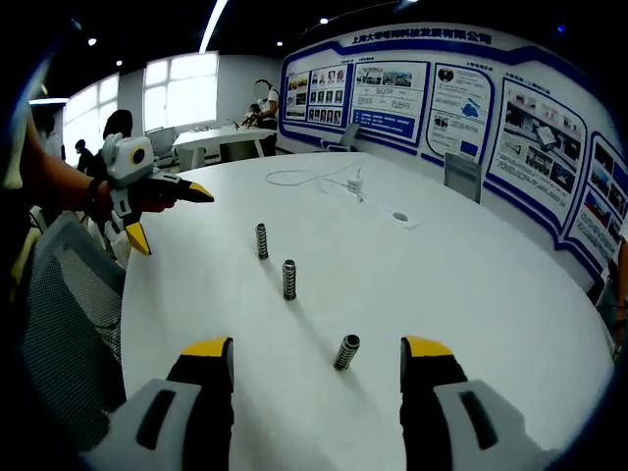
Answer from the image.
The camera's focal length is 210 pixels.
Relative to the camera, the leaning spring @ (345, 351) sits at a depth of 166 mm.
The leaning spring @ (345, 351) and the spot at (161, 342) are 212 mm apart.
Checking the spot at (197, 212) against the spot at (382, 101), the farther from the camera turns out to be the spot at (382, 101).
